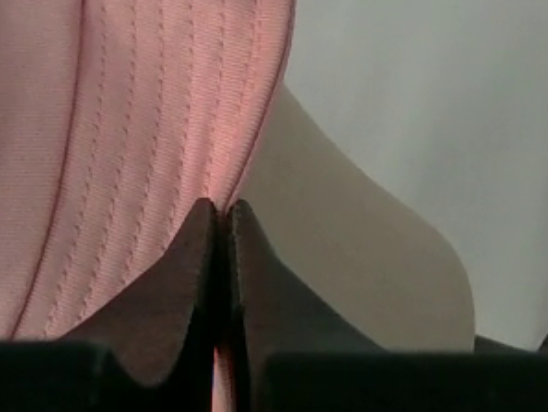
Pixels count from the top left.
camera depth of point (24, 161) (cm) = 18
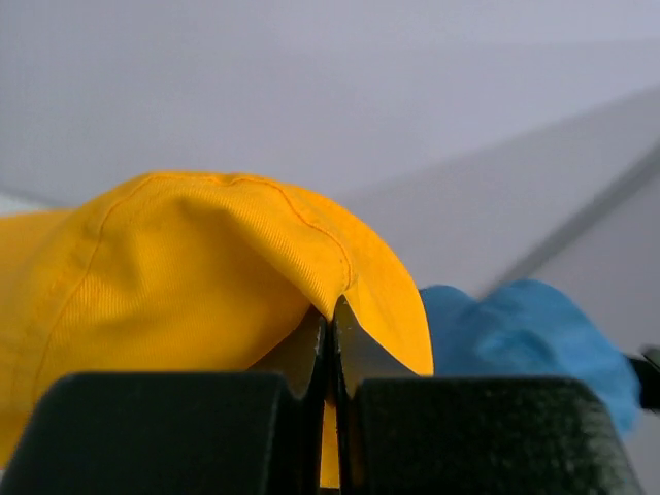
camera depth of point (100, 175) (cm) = 69
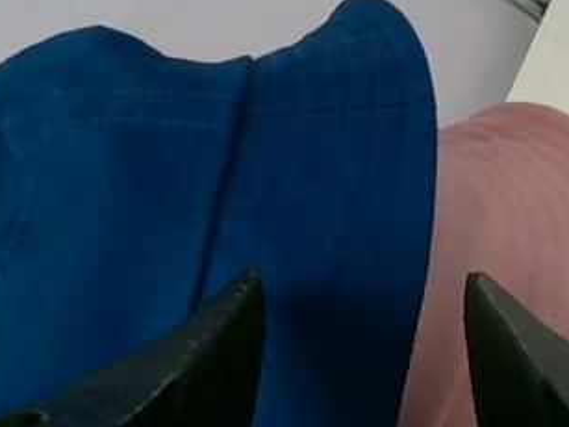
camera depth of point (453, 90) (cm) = 93
